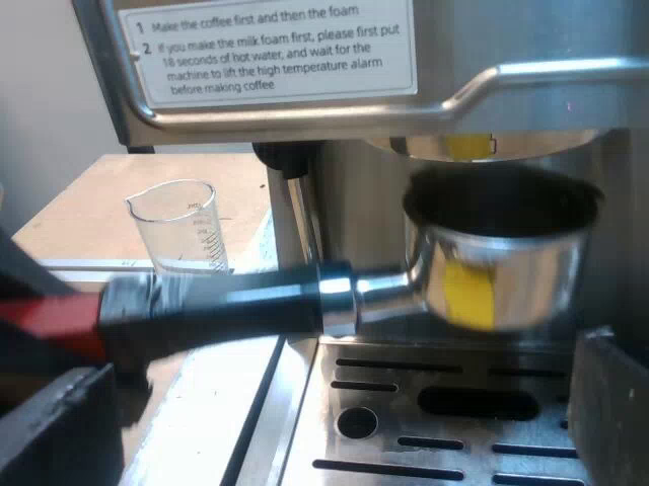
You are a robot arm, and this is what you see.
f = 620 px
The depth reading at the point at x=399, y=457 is 0.278 m.
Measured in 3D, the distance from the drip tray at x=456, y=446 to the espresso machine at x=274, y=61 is 0.198 m.
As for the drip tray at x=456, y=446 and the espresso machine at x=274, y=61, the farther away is the drip tray.
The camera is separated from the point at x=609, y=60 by 0.136 m.
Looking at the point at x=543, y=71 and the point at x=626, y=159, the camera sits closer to the point at x=543, y=71.
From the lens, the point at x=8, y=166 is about 1.073 m away.
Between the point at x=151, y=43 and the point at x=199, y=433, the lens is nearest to the point at x=151, y=43.
